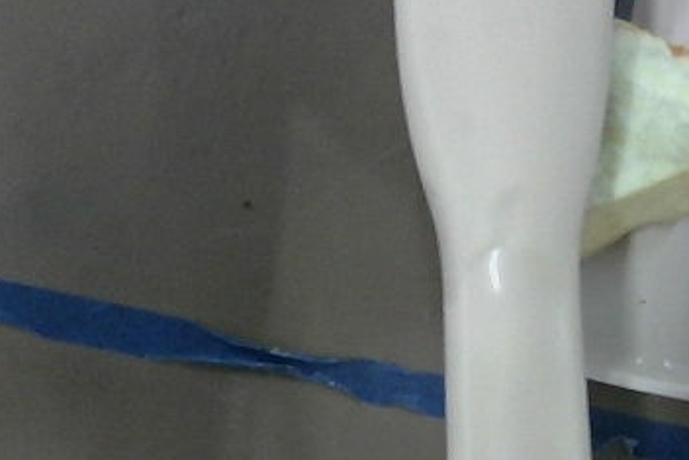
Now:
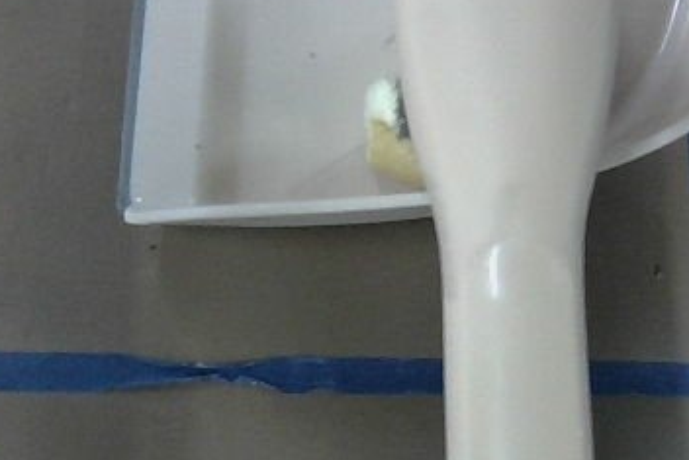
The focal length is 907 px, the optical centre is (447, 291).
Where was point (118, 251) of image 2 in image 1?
[207, 201]
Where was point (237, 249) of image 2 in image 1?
[341, 227]
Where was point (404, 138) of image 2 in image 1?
hidden
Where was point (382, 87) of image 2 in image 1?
hidden
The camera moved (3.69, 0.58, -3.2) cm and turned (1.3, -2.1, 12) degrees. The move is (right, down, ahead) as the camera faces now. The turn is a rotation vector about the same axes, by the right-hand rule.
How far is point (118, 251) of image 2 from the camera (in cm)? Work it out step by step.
In image 1: (207, 201)
Lens distortion: small
Without the rotation = (207, 201) rotated by (-1.3, 2.1, -12) degrees = (231, 270)
Shift in x = 231 - 118 = 113 px
Pixels from centre = 231 - 447 = -216 px
Depth = (focal length * move right - pixels from centre * move ahead) / shift = (907 * 3.69 - (-216) * (-3.2)) / 113 = (3346.83 - 691.2) / 113 = 2655.63 / 113 = 23.5 cm
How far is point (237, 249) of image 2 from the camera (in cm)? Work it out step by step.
In image 1: (341, 227)
Lens distortion: small
Without the rotation = (341, 227) rotated by (-1.3, 2.1, -12) degrees = (366, 268)
Shift in x = 366 - 237 = 129 px
Pixels from centre = 366 - 447 = -81 px
Depth = (focal length * move right - pixels from centre * move ahead) / shift = (907 * 3.69 - (-81) * (-3.2)) / 129 = (3346.83 - 259.2) / 129 = 3087.63 / 129 = 23.9 cm
